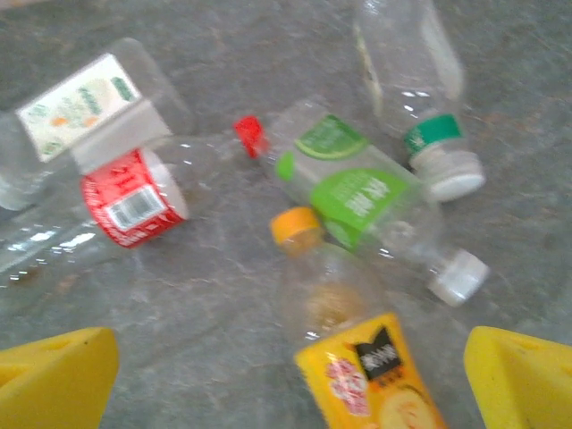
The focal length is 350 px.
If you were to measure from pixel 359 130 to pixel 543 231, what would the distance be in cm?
15.1

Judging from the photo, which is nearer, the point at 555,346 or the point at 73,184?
the point at 555,346

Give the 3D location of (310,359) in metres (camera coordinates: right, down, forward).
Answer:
(0.011, 0.077, 0.180)

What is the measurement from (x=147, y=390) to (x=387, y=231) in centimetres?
19.3

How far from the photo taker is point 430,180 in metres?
0.219

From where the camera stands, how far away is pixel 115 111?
26.1cm

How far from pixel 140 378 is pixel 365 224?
0.613ft

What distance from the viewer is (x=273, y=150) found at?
0.232m

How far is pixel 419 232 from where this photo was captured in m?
0.200

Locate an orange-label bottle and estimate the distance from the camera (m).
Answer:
[366, 357], 0.170 m

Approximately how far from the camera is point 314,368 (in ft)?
0.587

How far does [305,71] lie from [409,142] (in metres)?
0.132

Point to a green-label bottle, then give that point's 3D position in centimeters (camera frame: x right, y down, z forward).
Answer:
[357, 191], at (4.0, -1.2, 20.7)

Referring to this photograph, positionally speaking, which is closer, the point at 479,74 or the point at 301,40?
the point at 479,74

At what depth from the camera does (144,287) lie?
26.4 cm

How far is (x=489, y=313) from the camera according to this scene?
0.225m

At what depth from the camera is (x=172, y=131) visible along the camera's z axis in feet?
0.935

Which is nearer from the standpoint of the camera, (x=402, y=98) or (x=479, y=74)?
(x=402, y=98)

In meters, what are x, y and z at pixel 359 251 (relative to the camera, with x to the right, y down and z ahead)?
(0.043, 0.024, 0.213)
